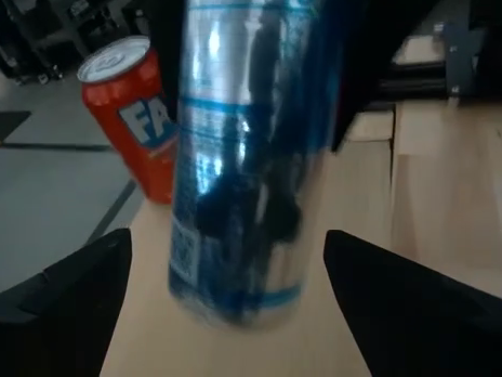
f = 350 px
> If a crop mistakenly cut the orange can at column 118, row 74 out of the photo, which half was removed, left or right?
Left
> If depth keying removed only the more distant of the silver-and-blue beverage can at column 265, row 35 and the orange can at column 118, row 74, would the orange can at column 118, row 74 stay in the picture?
No
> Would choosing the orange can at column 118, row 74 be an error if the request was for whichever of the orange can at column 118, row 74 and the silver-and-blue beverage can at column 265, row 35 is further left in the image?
No
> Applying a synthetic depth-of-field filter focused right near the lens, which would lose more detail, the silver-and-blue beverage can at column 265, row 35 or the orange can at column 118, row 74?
The orange can
